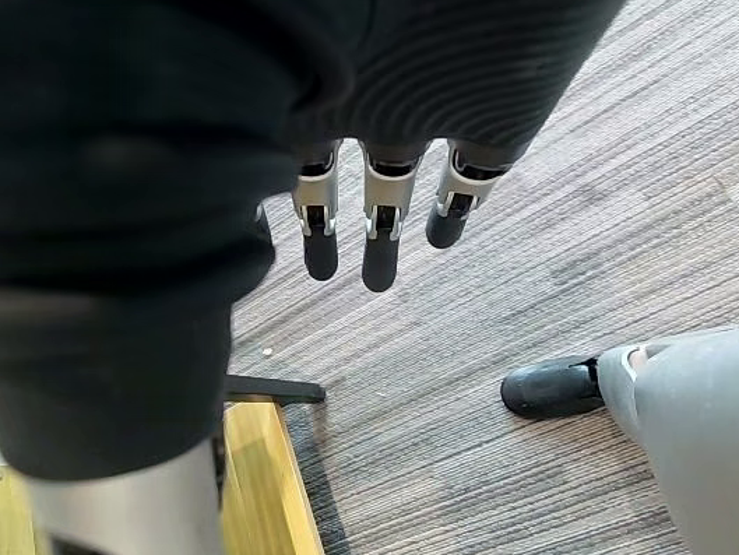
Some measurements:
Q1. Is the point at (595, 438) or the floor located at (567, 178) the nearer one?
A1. The point at (595, 438).

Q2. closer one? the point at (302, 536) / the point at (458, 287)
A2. The point at (302, 536).

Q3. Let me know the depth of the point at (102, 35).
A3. Around 34 millimeters.

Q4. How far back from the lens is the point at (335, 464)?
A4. Around 606 millimeters.

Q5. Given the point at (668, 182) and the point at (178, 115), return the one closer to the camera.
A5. The point at (178, 115).

